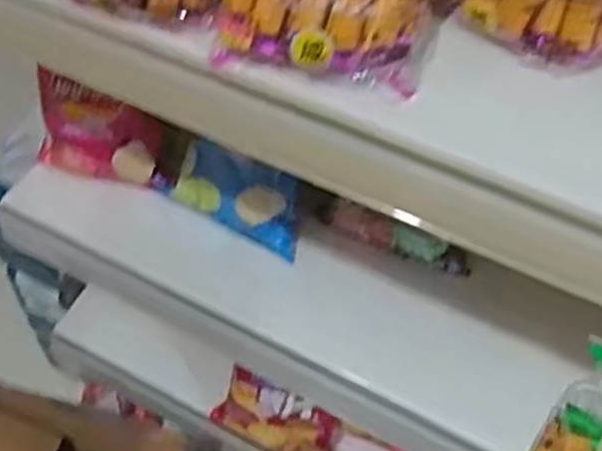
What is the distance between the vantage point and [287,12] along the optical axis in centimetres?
46.8

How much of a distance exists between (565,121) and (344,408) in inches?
22.61

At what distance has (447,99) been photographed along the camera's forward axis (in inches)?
24.77

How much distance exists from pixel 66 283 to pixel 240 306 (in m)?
0.328

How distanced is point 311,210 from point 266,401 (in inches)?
9.69

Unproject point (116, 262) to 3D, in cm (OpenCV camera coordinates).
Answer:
(-22.2, 4.3, 95.1)

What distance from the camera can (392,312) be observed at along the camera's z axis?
3.481ft

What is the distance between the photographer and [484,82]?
62.6 cm

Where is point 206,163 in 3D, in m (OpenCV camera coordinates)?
(-0.097, -0.063, 0.802)

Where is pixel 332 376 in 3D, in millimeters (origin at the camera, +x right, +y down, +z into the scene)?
(39, 197, 1079)

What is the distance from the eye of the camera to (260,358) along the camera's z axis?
1.052m

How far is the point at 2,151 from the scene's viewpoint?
1.022 m

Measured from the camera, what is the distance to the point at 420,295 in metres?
1.055

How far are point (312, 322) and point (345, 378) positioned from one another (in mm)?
94

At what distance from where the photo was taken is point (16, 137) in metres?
1.061

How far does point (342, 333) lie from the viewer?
1062 millimetres
